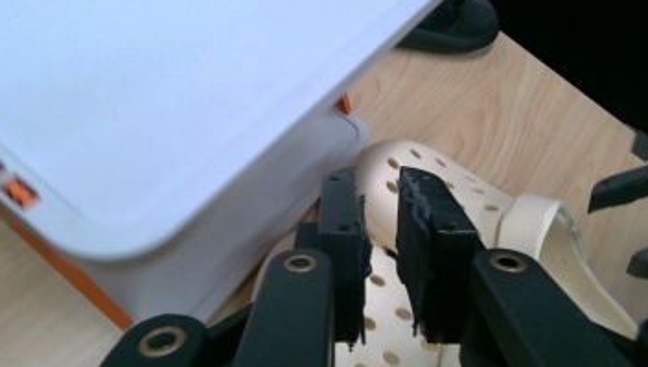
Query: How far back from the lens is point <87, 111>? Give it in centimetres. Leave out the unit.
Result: 12
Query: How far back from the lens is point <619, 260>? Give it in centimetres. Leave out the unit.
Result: 36
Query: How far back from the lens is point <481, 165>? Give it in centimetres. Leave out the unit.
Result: 38
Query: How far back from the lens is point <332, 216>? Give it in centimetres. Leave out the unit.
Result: 9
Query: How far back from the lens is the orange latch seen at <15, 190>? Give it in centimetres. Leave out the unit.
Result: 11
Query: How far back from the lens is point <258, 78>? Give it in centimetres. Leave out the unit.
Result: 15
